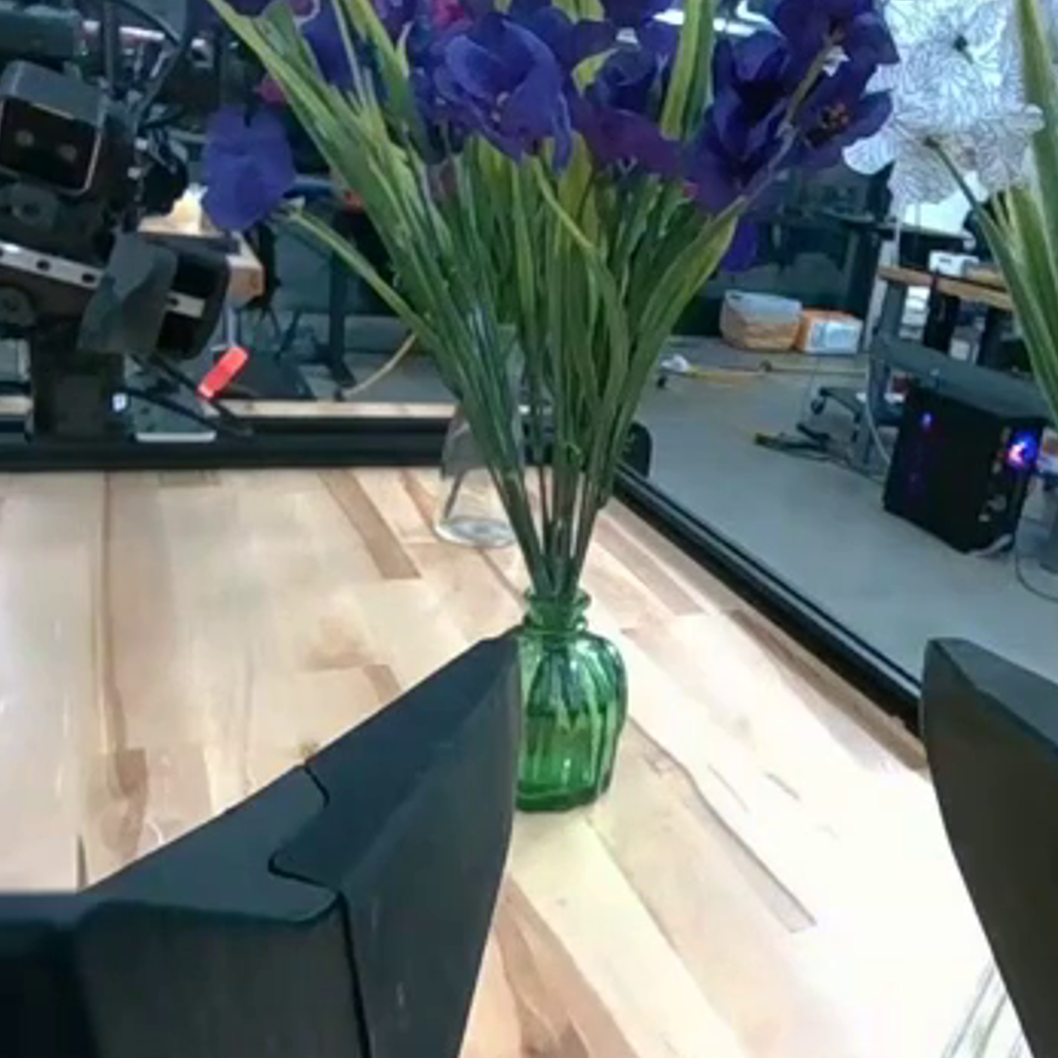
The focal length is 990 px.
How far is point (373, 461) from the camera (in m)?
0.754
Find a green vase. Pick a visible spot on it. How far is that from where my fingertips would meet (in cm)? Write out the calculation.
Where the fingertips would meet: pixel (749, 690), depth ~ 10.9 cm
Green vase: pixel (574, 669), depth ~ 37.7 cm
Ahead = object depth - fingertip depth = 37.7 - 10.9 = 26.8 cm
Right of the fingertips ~ -4.1 cm
Down from the fingertips ~ 3.8 cm
Total distance = sqrt(ahead**2 + right**2 + down**2) = sqrt(26.8**2 + (-4.1)**2 + 3.8**2) = 27.4 cm
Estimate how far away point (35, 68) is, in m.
0.475
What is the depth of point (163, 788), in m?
0.372
